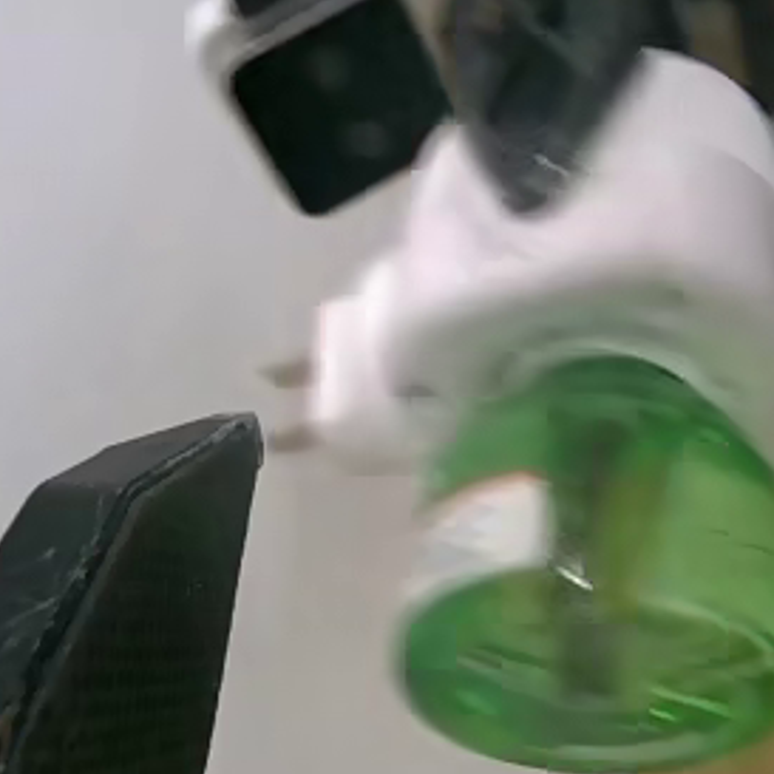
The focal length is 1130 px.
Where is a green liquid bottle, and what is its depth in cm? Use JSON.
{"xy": [613, 565], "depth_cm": 10.8}
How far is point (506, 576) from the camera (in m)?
0.106
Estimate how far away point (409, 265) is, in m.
0.137
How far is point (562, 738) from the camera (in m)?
0.120
